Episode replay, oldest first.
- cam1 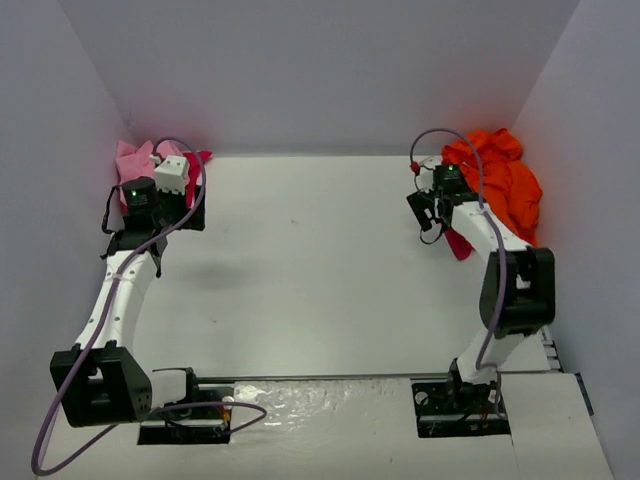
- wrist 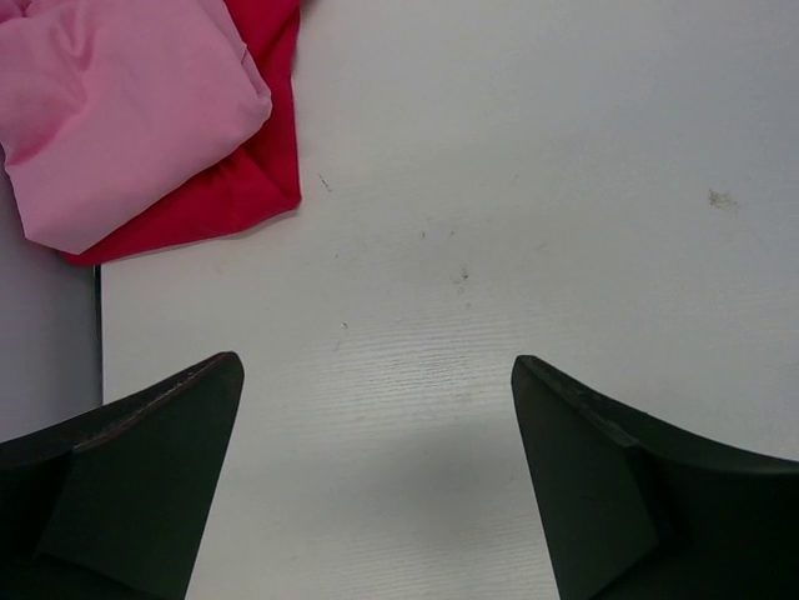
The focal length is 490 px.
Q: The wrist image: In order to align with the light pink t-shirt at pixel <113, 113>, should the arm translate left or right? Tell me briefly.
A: Confirmed: left.
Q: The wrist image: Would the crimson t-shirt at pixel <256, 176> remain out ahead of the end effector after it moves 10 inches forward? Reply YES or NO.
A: NO
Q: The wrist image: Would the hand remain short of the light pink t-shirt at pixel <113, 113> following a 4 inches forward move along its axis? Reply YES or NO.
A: YES
